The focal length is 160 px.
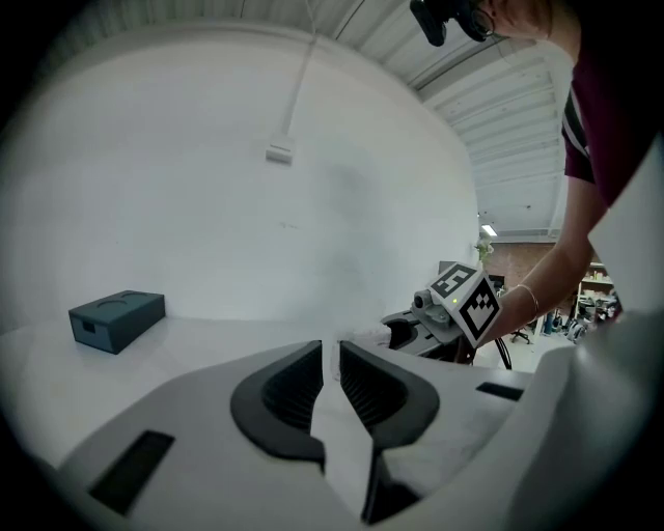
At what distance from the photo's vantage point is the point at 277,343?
0.35 meters

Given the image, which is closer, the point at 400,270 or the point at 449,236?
the point at 400,270

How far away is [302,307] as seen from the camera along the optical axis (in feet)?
1.72

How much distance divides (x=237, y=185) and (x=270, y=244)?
0.22 meters

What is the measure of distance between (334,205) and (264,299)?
410 millimetres

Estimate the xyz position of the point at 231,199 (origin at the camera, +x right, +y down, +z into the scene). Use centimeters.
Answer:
(-30.4, -20.1, 41.2)

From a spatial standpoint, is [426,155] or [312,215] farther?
[426,155]

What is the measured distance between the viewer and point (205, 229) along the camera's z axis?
0.39 m

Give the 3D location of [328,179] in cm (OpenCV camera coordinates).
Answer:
(-1.2, -32.2, 54.7)

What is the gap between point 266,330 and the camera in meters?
0.41

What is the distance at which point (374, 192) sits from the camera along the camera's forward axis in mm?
645

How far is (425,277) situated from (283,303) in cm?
79.1

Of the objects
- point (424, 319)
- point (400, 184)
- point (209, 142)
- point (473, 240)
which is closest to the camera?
point (424, 319)

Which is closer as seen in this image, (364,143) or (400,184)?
(364,143)

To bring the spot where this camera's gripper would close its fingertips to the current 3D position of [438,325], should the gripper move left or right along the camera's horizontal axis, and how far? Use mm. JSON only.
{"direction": "right", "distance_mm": 120}

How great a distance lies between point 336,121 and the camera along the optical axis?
55.2 centimetres

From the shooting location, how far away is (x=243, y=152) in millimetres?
412

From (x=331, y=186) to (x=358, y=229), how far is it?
0.20 metres

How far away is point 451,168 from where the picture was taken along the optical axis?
104.3 centimetres

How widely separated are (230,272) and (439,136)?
5.896 ft

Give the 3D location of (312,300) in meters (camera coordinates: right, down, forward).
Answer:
(-0.065, 0.123, 0.539)

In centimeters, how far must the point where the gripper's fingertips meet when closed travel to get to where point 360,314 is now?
55.8

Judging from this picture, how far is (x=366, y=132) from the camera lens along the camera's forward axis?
62.5 cm

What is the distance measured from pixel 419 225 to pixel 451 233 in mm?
451

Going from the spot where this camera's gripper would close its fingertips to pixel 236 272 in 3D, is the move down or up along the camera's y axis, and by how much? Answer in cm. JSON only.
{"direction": "up", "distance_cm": 3.2}

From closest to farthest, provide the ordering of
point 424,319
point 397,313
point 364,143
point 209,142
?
point 424,319, point 397,313, point 209,142, point 364,143

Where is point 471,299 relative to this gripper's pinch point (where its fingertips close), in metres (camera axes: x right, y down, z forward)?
(0.139, -0.018, 0.020)
